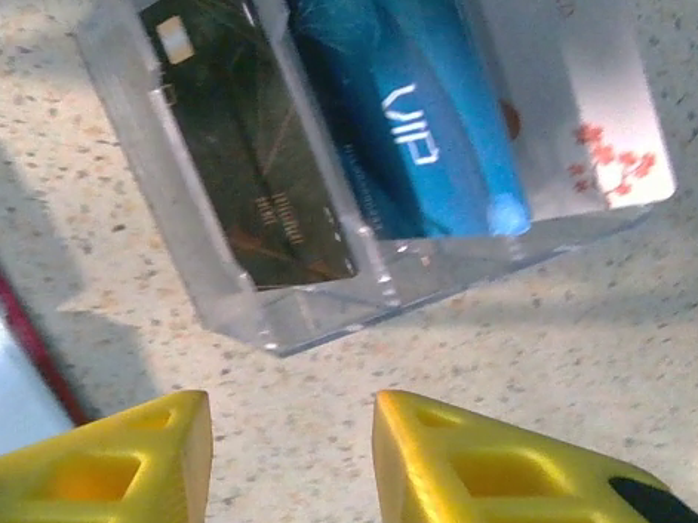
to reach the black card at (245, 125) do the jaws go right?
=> Nope
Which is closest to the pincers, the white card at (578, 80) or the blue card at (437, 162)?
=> blue card
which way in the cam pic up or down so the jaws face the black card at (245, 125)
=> up
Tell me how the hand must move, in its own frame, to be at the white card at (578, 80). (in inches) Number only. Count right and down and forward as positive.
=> 2.7, -1.5, 2.7
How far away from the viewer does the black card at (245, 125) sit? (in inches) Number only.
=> 6.0
